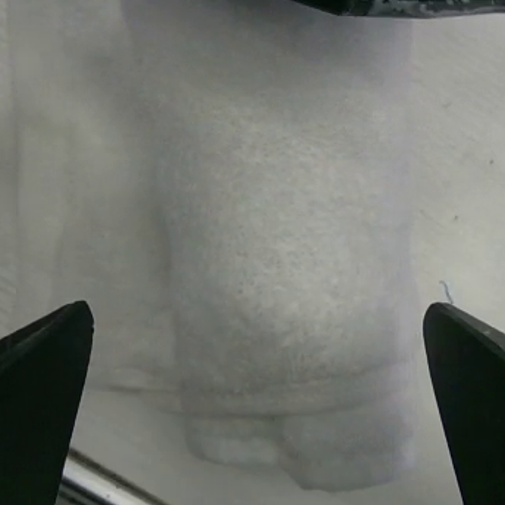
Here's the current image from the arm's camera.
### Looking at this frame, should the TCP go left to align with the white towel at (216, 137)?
Yes.

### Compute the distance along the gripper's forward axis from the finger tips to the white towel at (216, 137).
Approximately 5.1 centimeters.

